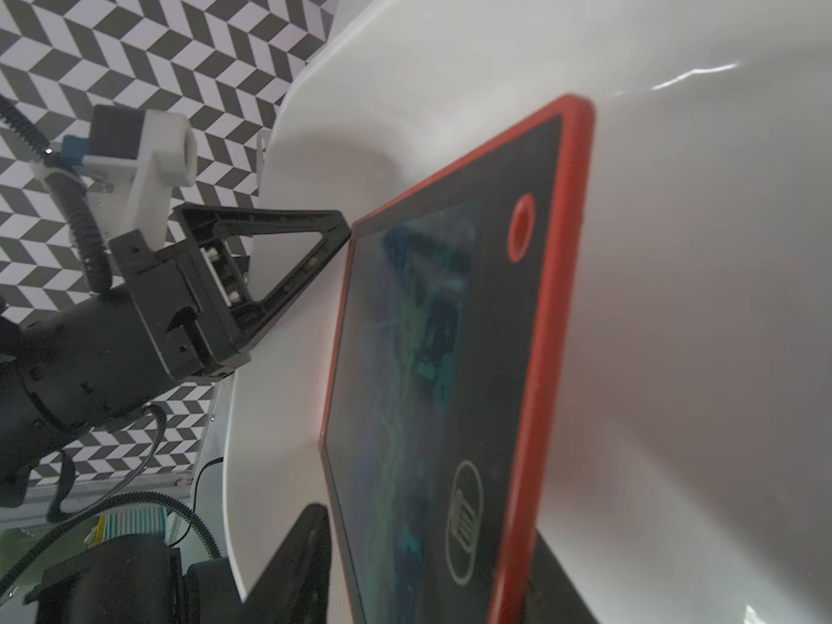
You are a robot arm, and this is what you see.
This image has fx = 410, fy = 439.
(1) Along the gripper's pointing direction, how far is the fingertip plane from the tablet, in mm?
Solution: Moving straight along its axis, the tool tip reaches the level of the tablet after 25 mm.
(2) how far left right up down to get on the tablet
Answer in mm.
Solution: To point right at the tablet, I need to shift 20 mm to the right and 51 mm up.
